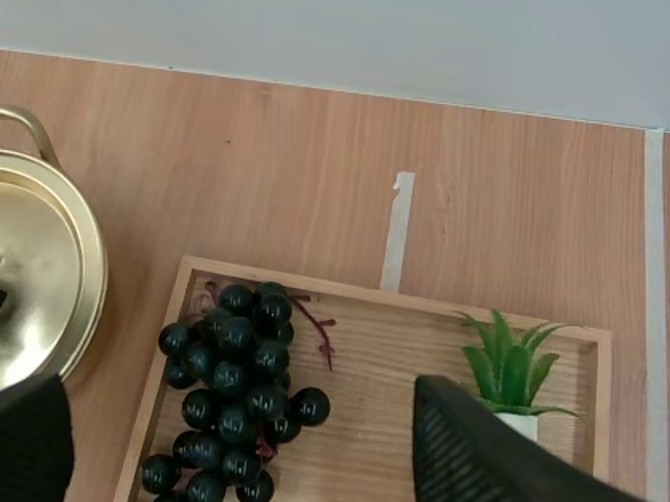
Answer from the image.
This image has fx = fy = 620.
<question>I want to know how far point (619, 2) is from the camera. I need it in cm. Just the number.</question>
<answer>33</answer>
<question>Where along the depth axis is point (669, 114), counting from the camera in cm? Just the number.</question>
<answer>42</answer>
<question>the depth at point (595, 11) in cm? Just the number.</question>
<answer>34</answer>
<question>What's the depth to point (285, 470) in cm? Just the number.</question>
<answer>36</answer>
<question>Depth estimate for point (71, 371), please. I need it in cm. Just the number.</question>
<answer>32</answer>
